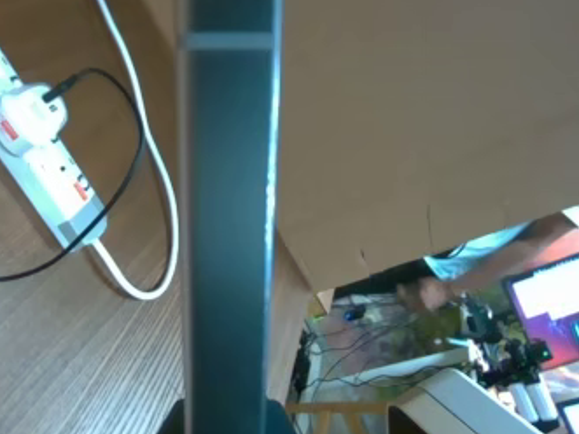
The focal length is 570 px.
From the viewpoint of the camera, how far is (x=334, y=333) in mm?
2664

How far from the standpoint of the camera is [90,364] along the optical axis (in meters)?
0.490

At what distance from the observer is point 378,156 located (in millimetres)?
873

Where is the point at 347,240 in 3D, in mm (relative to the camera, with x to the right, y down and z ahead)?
(93, 40, 958)

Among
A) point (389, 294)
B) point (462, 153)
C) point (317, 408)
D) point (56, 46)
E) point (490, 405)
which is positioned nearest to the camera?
point (490, 405)

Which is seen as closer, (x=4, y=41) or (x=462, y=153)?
(x=4, y=41)

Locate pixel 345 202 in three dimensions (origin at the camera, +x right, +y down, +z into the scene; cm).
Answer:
(8.7, -2.3, 92.1)

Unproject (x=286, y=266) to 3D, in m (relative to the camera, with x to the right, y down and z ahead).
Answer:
(-0.008, 0.083, 0.950)

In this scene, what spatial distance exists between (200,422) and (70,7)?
27.20 inches

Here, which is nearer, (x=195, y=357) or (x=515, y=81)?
(x=195, y=357)

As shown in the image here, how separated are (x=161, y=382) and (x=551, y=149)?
618 millimetres

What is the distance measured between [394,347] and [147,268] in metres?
2.089

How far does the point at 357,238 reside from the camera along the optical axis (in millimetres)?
952

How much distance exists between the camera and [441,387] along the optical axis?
165mm

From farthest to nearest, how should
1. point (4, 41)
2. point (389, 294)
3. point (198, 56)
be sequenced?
1. point (389, 294)
2. point (4, 41)
3. point (198, 56)

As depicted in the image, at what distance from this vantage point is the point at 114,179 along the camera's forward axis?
2.009 feet

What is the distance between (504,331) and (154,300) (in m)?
2.246

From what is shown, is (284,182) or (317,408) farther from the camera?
(317,408)

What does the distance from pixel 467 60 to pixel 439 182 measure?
0.183m

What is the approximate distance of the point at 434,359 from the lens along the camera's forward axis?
2299 mm

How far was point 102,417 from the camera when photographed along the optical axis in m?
0.482

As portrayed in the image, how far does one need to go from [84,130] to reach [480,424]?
540 mm

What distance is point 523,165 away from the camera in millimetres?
847
